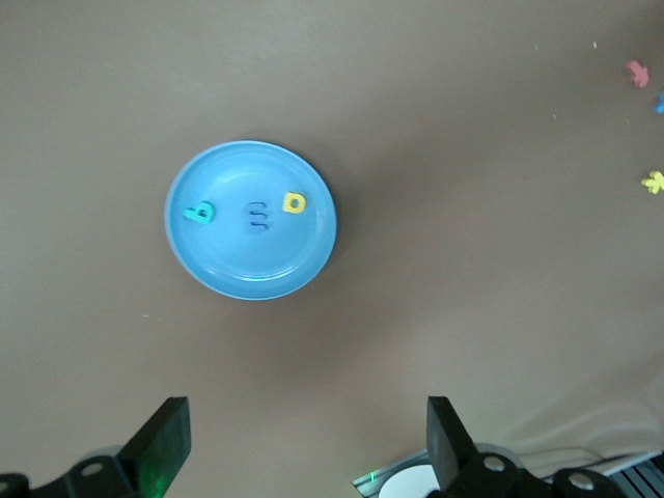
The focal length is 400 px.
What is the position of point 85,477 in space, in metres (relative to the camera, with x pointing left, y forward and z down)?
(0.062, 0.100, 0.056)

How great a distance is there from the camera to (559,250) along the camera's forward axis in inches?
21.67

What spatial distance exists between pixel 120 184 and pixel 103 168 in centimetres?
2.5

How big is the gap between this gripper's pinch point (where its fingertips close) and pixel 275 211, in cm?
35.1

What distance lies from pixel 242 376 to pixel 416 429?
0.295 m

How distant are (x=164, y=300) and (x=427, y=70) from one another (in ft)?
1.422

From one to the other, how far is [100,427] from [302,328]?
13.66 inches

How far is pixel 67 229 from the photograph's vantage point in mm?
485

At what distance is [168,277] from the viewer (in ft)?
1.701

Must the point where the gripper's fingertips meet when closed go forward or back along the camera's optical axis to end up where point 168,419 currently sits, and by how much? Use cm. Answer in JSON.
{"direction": "back", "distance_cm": 3.3}

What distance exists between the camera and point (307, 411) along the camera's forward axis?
0.618 metres

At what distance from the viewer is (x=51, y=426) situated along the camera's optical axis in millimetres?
590

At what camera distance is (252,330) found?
55.7 cm

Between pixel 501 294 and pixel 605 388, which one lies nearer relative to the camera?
pixel 501 294

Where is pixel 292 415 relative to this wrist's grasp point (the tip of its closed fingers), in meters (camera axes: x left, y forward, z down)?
(0.056, 0.453, 0.187)

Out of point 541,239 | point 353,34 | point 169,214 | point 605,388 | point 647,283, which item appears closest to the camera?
point 353,34

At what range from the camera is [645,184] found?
1.708ft

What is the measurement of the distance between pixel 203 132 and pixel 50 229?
8.89 inches

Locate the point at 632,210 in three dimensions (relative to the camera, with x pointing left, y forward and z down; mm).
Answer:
(-400, 537, -59)

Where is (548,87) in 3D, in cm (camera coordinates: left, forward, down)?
(-25.1, 47.0, -19.6)

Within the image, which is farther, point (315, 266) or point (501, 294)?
point (501, 294)

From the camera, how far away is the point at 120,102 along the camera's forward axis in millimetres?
439

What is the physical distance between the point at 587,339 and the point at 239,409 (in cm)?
54.2

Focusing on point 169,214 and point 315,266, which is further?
point 315,266

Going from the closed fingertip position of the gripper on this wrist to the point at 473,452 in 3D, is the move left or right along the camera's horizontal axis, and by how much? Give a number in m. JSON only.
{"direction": "right", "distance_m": 0.050}

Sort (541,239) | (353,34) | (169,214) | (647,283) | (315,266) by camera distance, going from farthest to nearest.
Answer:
1. (647,283)
2. (541,239)
3. (315,266)
4. (169,214)
5. (353,34)

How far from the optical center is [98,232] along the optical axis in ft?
1.605
